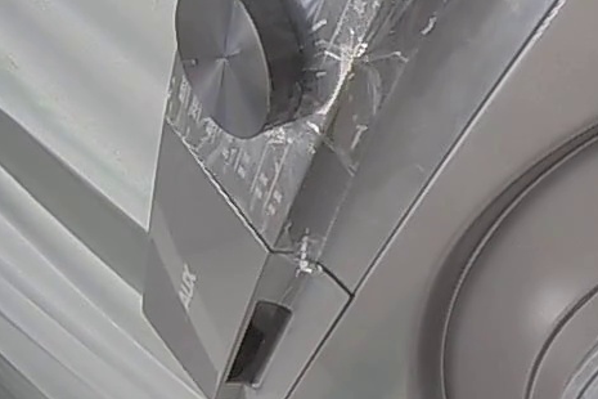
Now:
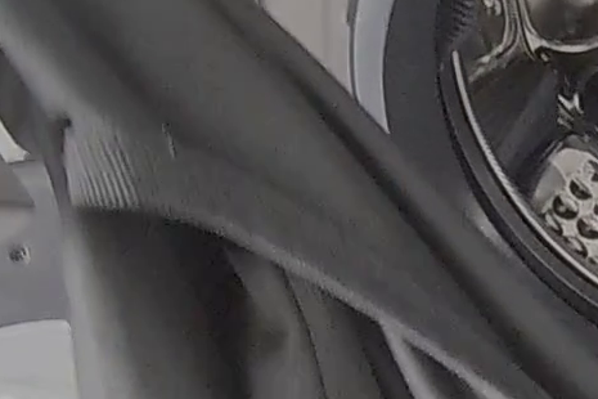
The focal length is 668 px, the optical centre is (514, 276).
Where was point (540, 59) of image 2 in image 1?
out of view
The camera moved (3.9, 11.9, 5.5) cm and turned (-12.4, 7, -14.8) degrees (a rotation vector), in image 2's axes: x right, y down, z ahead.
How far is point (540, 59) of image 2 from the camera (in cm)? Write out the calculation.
Same point in image 1: out of view, so can't triangulate
Depth by eye ≈ 58.4 cm
